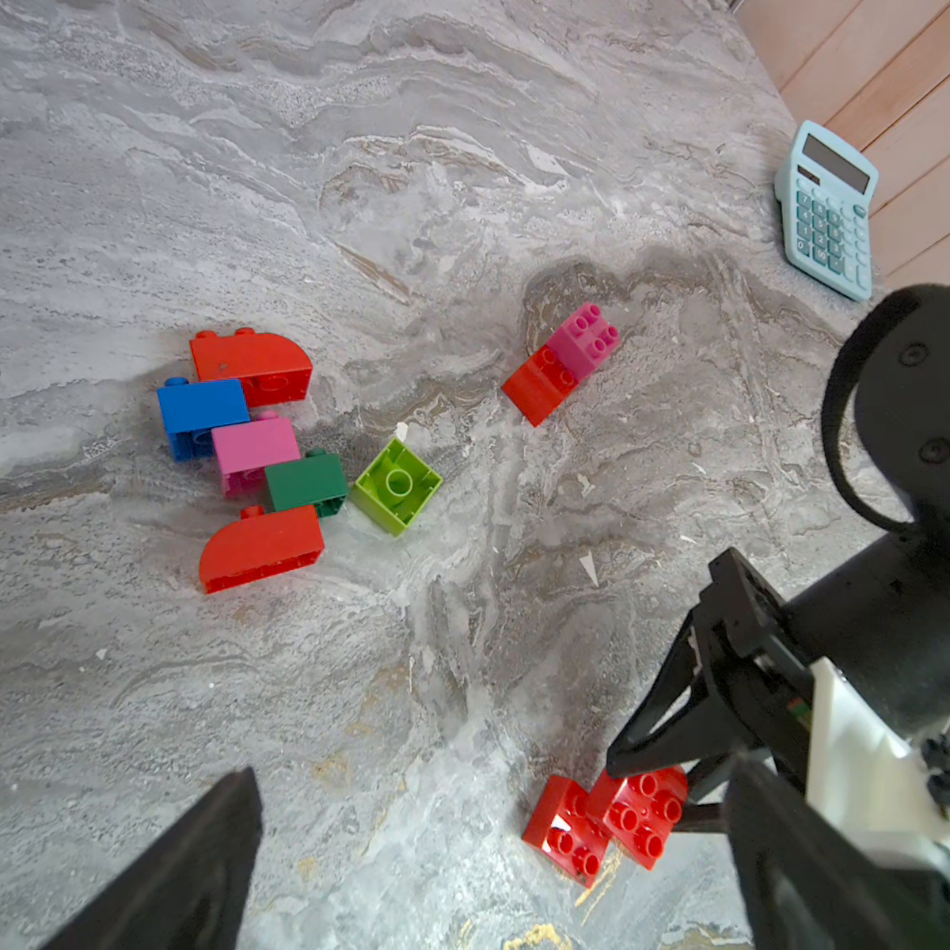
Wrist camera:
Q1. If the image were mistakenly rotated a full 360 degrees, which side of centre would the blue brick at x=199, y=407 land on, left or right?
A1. left

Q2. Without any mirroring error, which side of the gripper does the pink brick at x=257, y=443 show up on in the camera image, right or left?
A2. left

